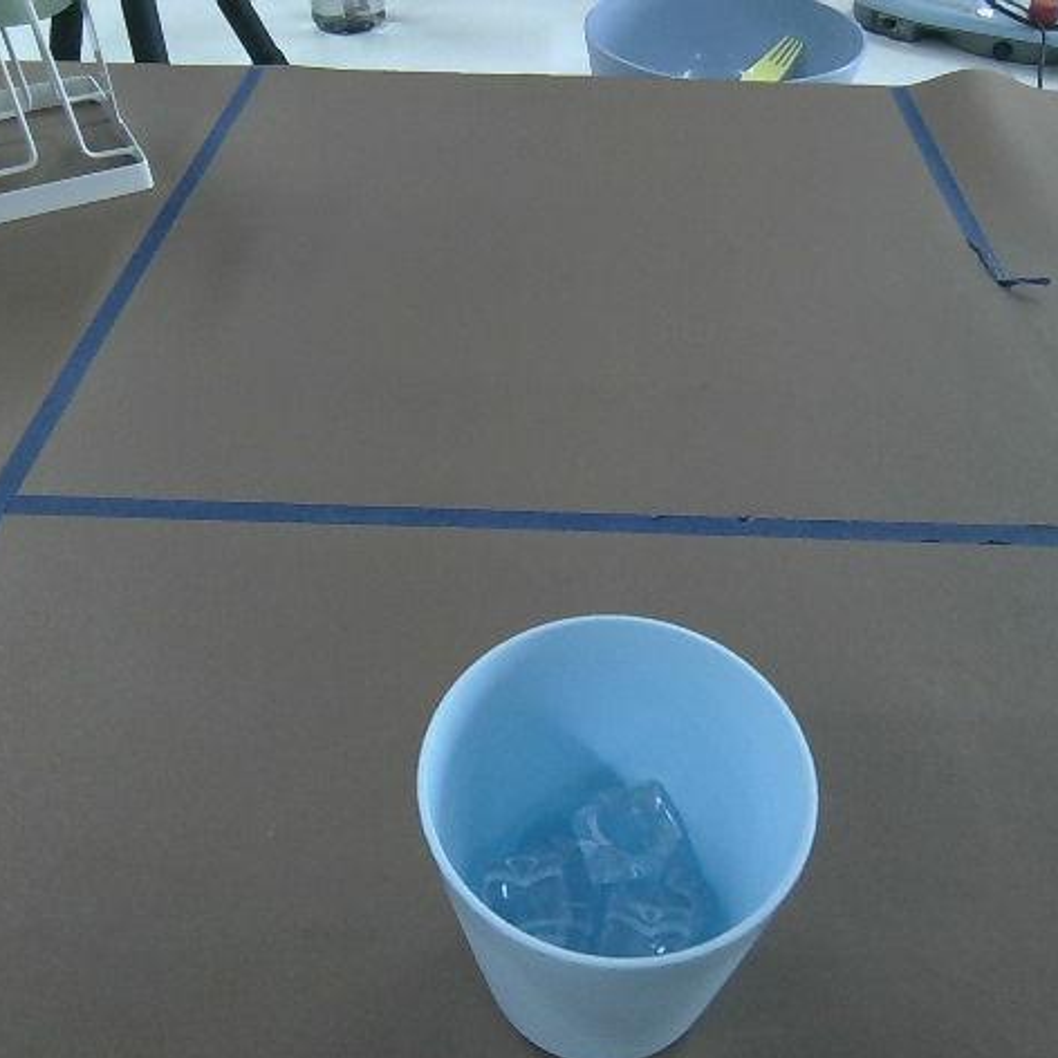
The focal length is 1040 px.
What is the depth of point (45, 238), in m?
0.501
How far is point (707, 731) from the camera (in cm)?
23.4
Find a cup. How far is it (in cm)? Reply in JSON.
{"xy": [579, 704], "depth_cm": 24.0}
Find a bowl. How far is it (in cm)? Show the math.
Position in the image: (639, 39)
Edges: (586, 41), (861, 41)
Size in the image = 861 - 586 = 275 px
Physical size ≈ 19.4 cm
Distance = focal length · physical size / size in the image = 1040 · 19.4 / 275 = 73.4 cm
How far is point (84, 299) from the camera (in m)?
0.466
